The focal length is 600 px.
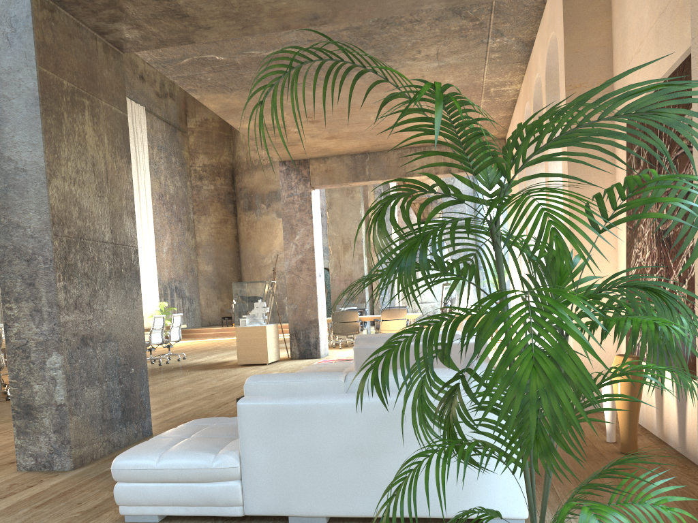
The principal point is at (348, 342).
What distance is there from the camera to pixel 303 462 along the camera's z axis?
9.39 ft

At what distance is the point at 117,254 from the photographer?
4.84 meters

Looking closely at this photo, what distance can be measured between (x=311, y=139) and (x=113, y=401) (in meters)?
6.79

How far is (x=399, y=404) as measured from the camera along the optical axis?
276cm

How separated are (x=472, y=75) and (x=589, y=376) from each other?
7.26 m

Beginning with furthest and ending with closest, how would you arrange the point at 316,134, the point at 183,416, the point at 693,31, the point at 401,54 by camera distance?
the point at 316,134
the point at 401,54
the point at 183,416
the point at 693,31

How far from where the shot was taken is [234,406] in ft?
21.4

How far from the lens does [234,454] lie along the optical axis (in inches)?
116

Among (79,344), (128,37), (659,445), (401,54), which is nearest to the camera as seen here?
(659,445)

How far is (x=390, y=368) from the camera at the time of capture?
6070 millimetres

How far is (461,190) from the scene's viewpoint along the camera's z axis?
17.2 metres

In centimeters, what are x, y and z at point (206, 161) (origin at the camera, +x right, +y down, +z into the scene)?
(-628, -799, 2646)

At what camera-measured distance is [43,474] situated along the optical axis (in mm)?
4105

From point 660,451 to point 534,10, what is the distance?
4.52 metres

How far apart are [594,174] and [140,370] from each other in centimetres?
419

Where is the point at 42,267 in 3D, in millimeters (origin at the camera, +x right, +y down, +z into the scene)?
(-2097, -510, 4100)

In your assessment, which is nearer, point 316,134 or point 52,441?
point 52,441

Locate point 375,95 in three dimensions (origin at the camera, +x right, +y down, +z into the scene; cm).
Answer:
(36, -336, 815)

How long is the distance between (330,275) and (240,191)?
10000 mm

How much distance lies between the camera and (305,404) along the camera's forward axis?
112 inches

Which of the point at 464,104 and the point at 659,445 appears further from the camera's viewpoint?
the point at 659,445

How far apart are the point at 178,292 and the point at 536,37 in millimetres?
20224

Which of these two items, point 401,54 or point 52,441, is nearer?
point 52,441
